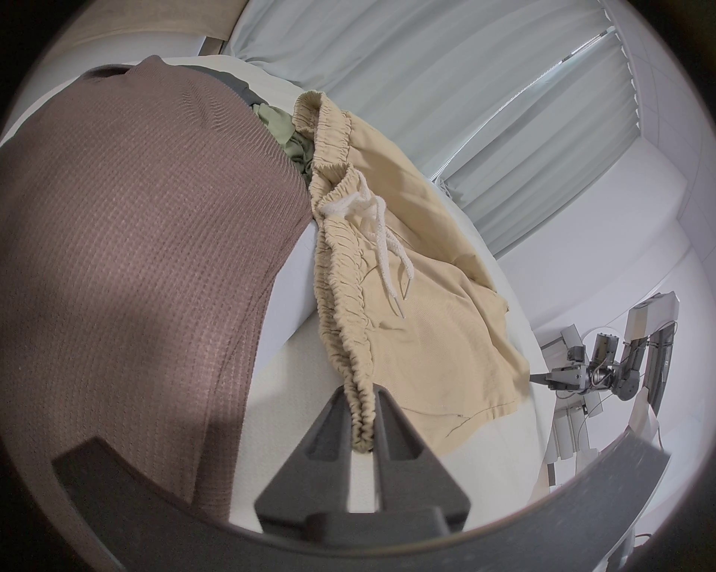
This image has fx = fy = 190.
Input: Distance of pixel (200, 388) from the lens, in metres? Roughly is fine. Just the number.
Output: 0.05
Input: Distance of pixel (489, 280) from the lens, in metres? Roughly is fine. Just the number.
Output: 0.28
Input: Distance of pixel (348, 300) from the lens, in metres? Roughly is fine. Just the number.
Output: 0.10
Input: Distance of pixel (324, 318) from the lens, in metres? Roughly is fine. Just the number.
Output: 0.10
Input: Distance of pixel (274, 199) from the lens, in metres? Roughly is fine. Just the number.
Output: 0.09
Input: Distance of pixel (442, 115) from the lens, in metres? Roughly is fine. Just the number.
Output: 0.83
